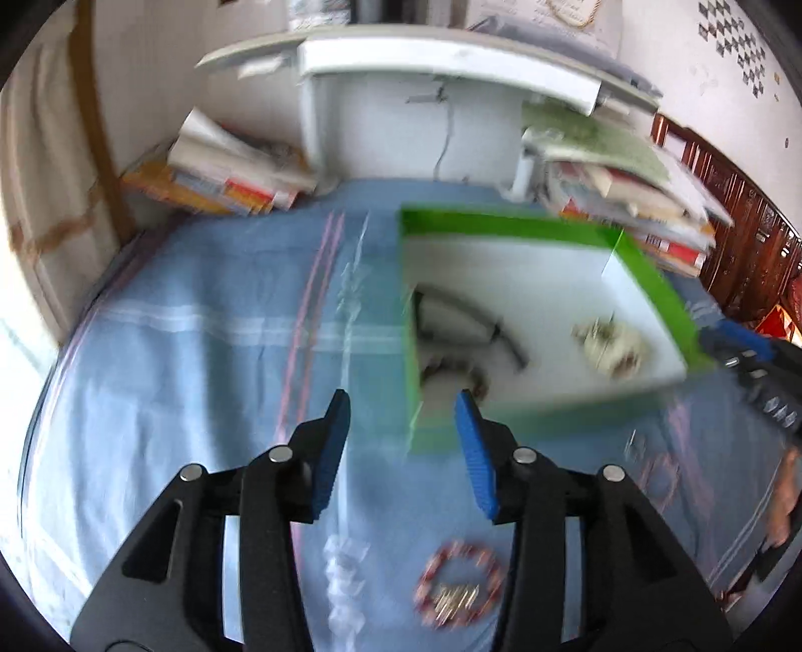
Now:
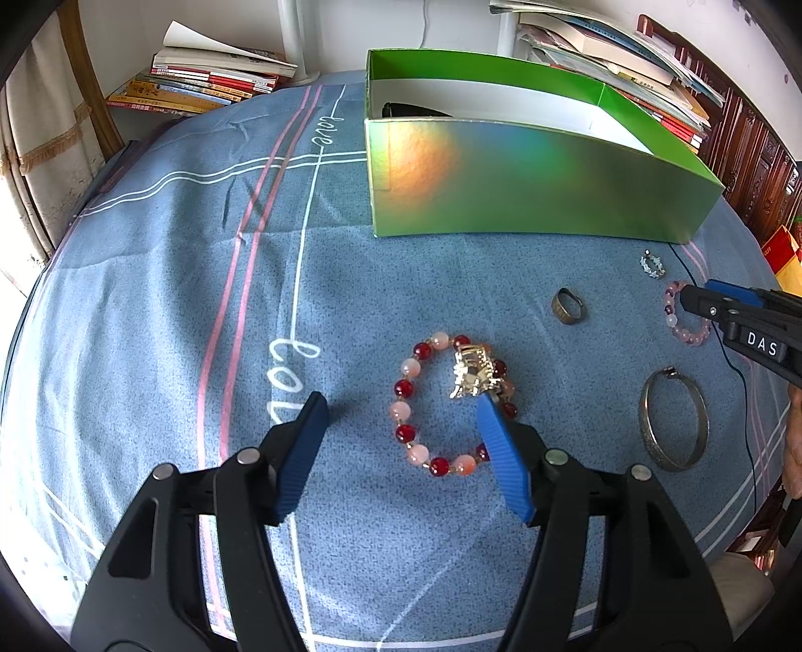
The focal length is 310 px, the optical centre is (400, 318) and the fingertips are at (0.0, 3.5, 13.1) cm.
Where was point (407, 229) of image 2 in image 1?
[434, 449]
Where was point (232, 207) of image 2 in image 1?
[266, 391]
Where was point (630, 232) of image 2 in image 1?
[622, 422]
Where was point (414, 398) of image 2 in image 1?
[435, 578]
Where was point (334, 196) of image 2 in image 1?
[364, 398]
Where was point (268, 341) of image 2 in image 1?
[322, 544]
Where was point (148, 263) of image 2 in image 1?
[187, 433]
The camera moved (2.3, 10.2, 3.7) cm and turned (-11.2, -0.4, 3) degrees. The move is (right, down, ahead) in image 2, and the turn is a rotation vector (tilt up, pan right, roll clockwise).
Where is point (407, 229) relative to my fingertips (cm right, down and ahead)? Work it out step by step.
Same point in image 1: (434, 449)
Lens distortion: too large to triangulate
Depth by eye ≈ 16.9 cm
Right of the camera = (x − centre x) × depth / focal length = (407 − 400) × 16.9 / 310 = 0.4 cm
Down from the camera = (y − centre y) × depth / focal length = (229 − 318) × 16.9 / 310 = -4.9 cm
Offset = (right, down, depth) − fingertips = (0.4, -4.9, 16.9) − (0.0, 3.5, 13.1) = (0.4, -8.4, 3.8) cm
Between the fingers? no
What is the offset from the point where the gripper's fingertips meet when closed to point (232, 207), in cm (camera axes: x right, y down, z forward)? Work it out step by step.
Same point in image 1: (266, 391)
Lens distortion: too large to triangulate
Depth by eye ≈ 19.8 cm
Right of the camera ≈ -12.7 cm
Down from the camera ≈ -8.4 cm
Offset = (right, down, depth) − fingertips = (-12.7, -8.4, 19.8) − (0.0, 3.5, 13.1) = (-12.7, -11.9, 6.7) cm
Between the fingers? no
